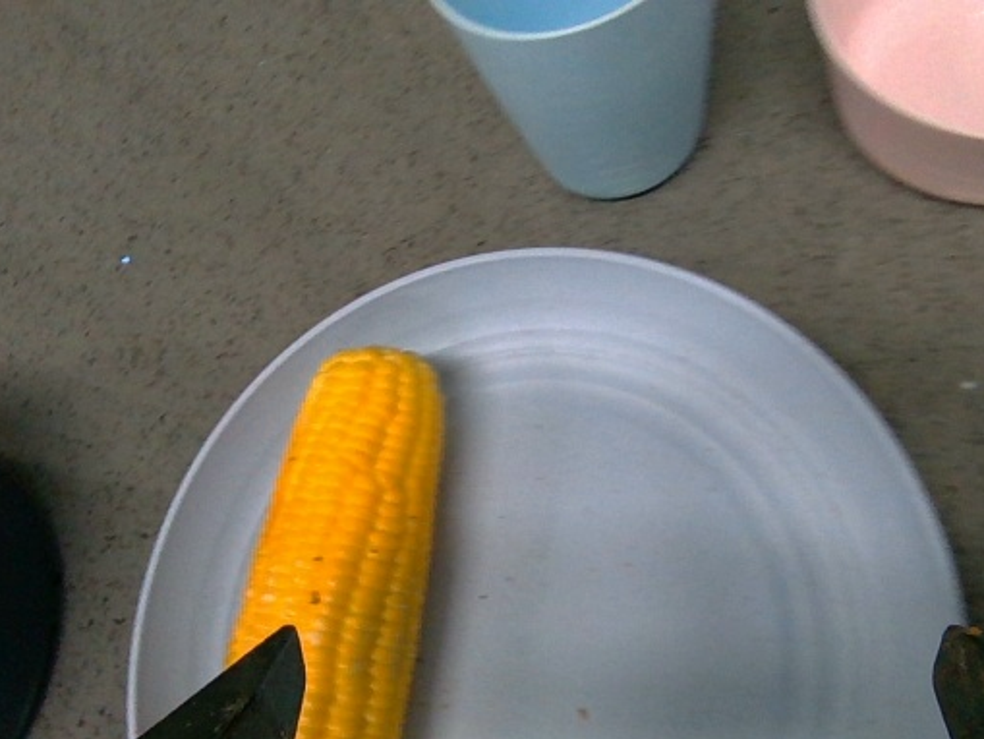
For 'the gripper does not have the corn on its ___ side' to be accurate in the camera view, which word goes in the blank, left or right? Return JSON.
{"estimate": "right"}
If someone wants to set a spoon beside the corn on the side opposite the gripper, which side, right or left, in the camera's view should they use? Return JSON.
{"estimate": "left"}
Someone sharing the camera's viewpoint is told to glance toward the plate at pixel column 675, row 724. With 12 o'clock straight ahead, should they glance nearer 3 o'clock or 9 o'clock? Return JSON.
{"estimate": "3 o'clock"}
